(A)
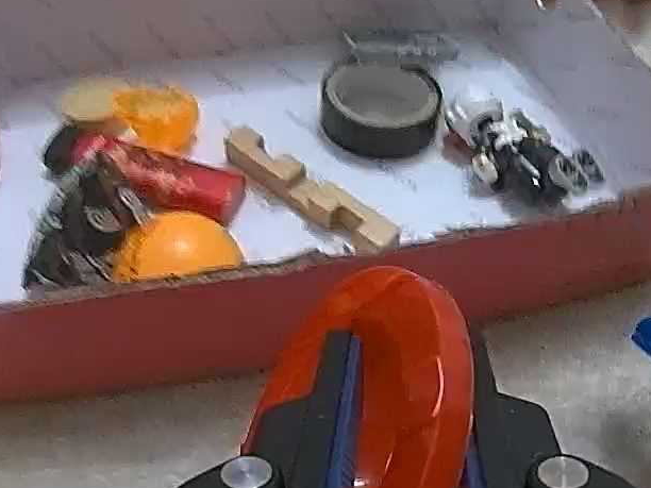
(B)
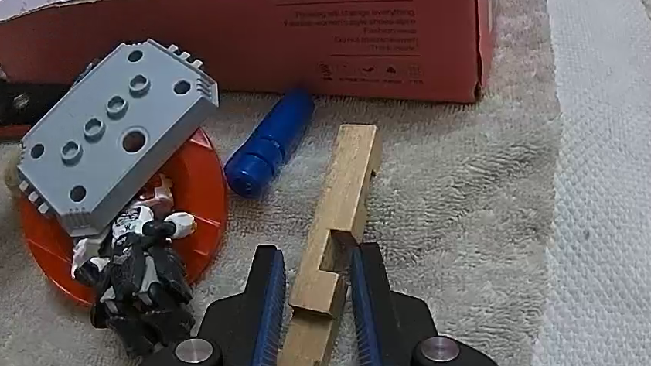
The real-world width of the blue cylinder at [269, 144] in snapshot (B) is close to 1.5 cm.
